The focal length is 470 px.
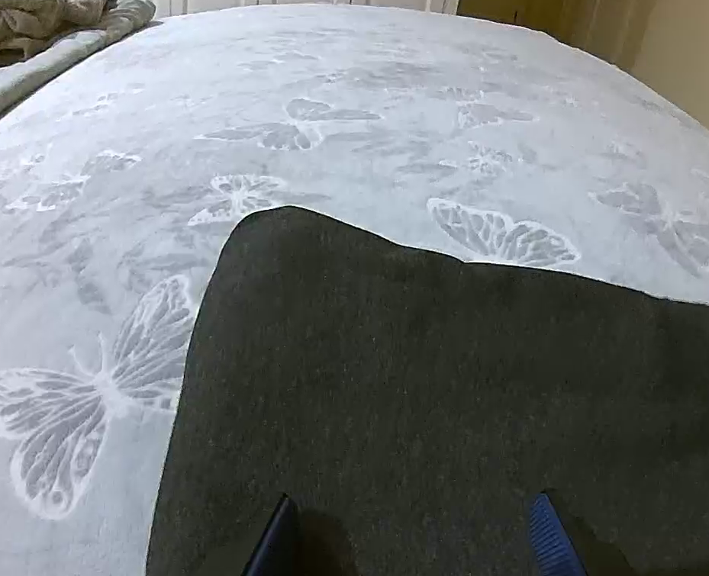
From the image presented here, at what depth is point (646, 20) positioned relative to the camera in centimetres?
211.9

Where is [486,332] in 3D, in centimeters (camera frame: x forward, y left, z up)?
(17.5, -5.0, -1.6)

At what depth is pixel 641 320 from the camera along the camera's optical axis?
183mm

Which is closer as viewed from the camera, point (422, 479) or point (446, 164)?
point (422, 479)

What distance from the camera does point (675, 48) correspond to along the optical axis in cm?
191.6

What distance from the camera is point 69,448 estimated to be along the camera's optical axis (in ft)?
0.512

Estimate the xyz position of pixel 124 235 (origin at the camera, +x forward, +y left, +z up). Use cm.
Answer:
(27.0, 14.4, 3.8)

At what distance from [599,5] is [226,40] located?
10.031ft

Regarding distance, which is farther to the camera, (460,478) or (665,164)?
(665,164)

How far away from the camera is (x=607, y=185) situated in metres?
0.355

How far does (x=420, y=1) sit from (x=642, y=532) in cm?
219.9

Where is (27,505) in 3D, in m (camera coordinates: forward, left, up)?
(0.135, 0.130, -0.073)

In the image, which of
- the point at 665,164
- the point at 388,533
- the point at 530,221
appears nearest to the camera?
the point at 388,533

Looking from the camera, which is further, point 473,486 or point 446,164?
point 446,164

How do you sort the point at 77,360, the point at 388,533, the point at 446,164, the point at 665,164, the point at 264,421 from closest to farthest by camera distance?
the point at 388,533
the point at 264,421
the point at 77,360
the point at 446,164
the point at 665,164

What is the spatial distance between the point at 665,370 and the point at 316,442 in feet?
0.477

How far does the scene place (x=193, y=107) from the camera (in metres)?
0.461

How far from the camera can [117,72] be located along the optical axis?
0.671m

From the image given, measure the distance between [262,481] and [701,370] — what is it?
7.30 inches

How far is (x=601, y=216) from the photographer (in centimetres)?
30.8

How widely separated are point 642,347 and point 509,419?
0.255 feet

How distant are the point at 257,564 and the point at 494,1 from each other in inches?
170.59

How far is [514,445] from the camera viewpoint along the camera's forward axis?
140mm
